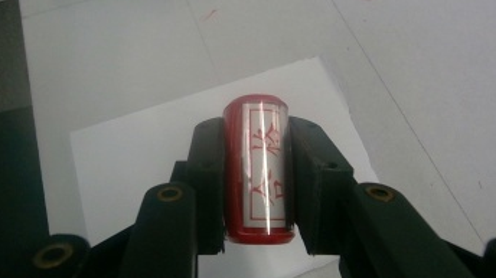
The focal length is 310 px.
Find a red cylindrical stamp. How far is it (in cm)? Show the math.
Pixel: (258, 179)
Endpoints: (254, 95), (260, 243)
Apparent size = √((260 - 254)² + (243 - 95)²) = 148 px
Actual size ≈ 4.2 cm
Depth = focal length · actual size / apparent size = 310 · 4.2 / 148 = 8.8 cm
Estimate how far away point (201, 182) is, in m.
0.075
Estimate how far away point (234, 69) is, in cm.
18.9
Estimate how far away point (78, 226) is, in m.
0.154
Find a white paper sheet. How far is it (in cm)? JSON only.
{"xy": [129, 149], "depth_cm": 16.8}
